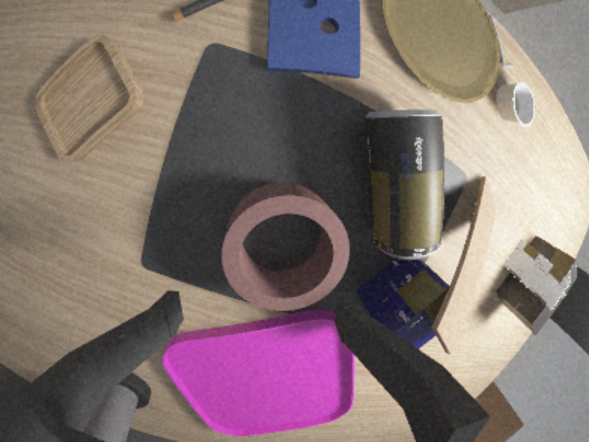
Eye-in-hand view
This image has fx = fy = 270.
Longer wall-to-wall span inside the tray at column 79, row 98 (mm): 91
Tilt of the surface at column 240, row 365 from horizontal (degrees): 0
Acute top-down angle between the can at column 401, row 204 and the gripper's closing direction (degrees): 81
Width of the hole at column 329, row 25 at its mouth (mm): 17
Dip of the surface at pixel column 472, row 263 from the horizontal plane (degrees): 32
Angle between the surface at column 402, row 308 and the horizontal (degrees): 90
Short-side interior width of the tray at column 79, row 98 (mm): 77
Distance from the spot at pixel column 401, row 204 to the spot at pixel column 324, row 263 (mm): 84
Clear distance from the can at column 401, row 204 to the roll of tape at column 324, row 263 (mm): 32
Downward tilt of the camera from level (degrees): 69
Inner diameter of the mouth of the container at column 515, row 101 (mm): 49
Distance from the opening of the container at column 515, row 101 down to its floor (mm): 25
